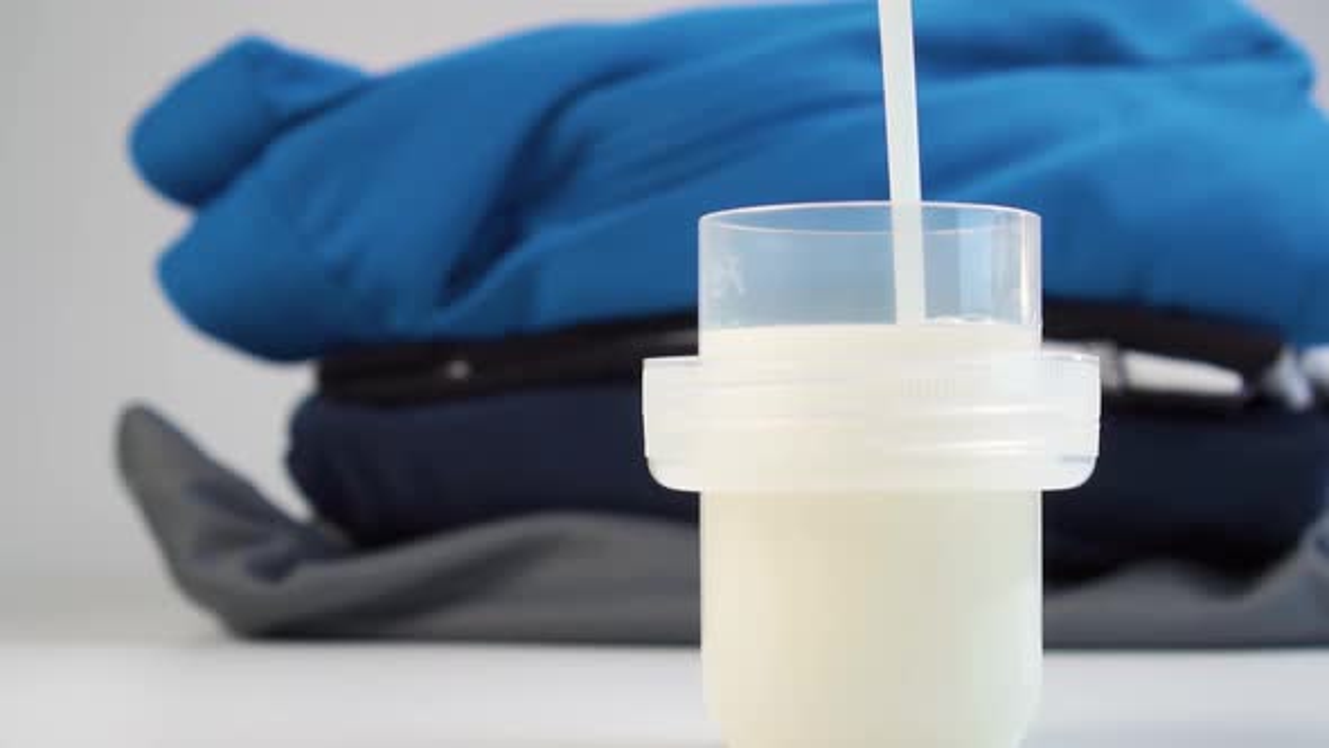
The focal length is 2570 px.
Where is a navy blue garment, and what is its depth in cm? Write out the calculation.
Pixel: (476, 460)
Edge pixels: (291, 469), (692, 501)
Apparent size = √((692 - 291)² + (501 - 469)²) = 402 px
Real size ≈ 9.4 cm
Depth = focal length · real size / apparent size = 2570 · 9.4 / 402 = 60.1 cm
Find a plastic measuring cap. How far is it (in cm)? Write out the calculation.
Pixel: (863, 366)
Edge pixels: (647, 361), (1098, 366)
Apparent size = √((1098 - 647)² + (366 - 361)²) = 451 px
Real size ≈ 7.0 cm
Depth = focal length · real size / apparent size = 2570 · 7.0 / 451 = 39.9 cm
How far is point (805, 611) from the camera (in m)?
0.40
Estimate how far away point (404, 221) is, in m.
0.59
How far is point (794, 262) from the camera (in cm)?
41.0
